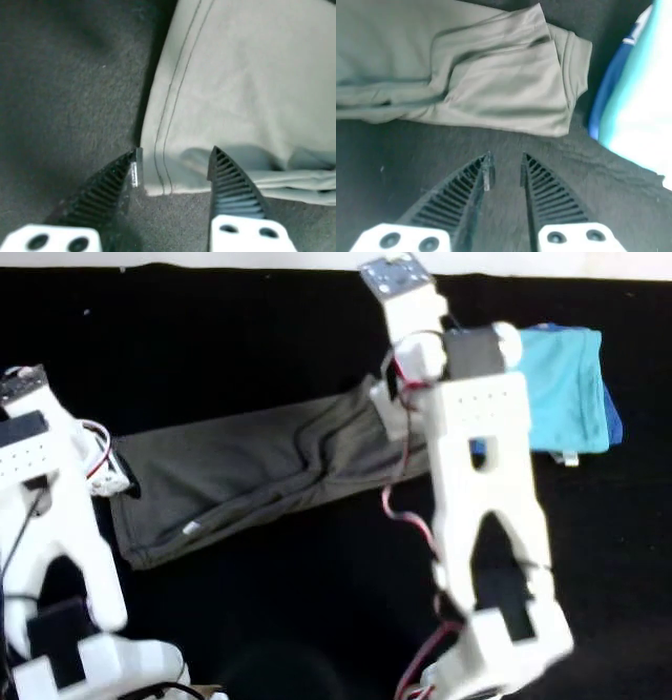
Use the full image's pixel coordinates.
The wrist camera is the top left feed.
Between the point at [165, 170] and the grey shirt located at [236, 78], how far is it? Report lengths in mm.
93 mm

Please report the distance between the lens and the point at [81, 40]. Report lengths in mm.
172 mm

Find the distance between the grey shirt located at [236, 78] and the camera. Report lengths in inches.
7 in

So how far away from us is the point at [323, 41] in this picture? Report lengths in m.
0.16 m

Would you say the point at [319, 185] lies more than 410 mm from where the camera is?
No

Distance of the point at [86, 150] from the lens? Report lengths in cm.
19 cm

